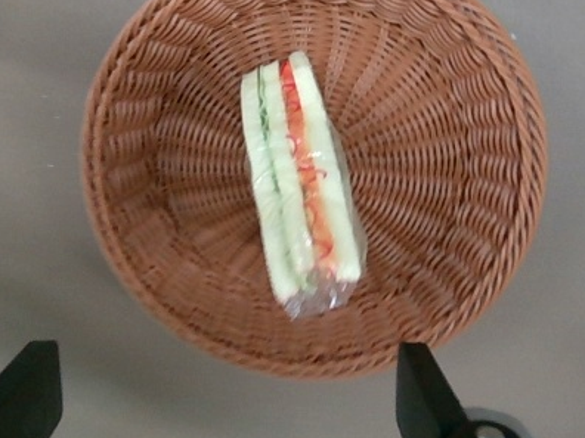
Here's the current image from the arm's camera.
Prompt: In the gripper's camera frame: up or down to point at the sandwich located at (302, 182)?
Response: up

Prompt: How far the fingers are from the reddish-brown wicker basket located at (449, 102)?
Response: 27.5 cm

Prompt: How deep is the sandwich located at (302, 182) relative to the fingertips, in the gripper's pointing direction?
Response: 16.3 cm

Prompt: Where is the sandwich located at (302, 182) left-right relative to the gripper fingers, and how far?
Response: right: 2.8 cm

